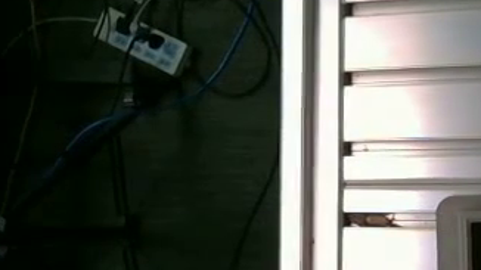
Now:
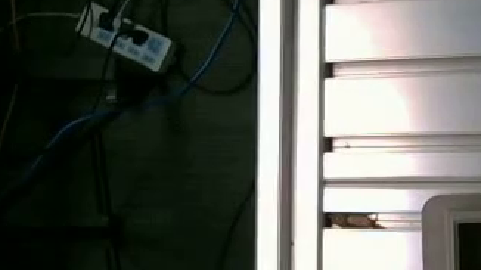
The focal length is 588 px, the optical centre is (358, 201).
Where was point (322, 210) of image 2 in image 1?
[342, 210]
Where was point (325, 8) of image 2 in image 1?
[344, 19]
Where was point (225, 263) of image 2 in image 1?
[239, 262]
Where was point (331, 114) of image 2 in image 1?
[350, 119]
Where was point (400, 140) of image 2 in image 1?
[416, 144]
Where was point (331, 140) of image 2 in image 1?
[350, 144]
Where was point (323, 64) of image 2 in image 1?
[343, 72]
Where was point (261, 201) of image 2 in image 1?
[285, 201]
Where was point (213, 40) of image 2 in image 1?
[227, 44]
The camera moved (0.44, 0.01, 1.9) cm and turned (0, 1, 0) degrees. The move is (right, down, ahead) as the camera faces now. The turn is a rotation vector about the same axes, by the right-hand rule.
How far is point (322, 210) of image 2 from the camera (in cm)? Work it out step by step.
Match in image 1: (342, 210)
Lens distortion: small
Corrected for the turn = (342, 210) rotated by (0, -1, 0) degrees = (332, 210)
Disparity in x = 332 - 322 = 10 px
Pixels from centre = 332 - 358 = -26 px
Depth = (focal length * move right - pixels from centre * move ahead) / disparity = (588 * 0.44 - (-26) * 1.9) / 10 = (258.72 - (-49.4)) / 10 = 308.12 / 10 = 30.8 cm
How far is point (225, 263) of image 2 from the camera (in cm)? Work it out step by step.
Match in image 1: (239, 262)
Lens distortion: small
Corrected for the turn = (239, 262) rotated by (0, -1, 0) degrees = (228, 262)
Disparity in x = 228 - 225 = 3 px, too small to triangulate
Depth by eye ≈ 114.9 cm
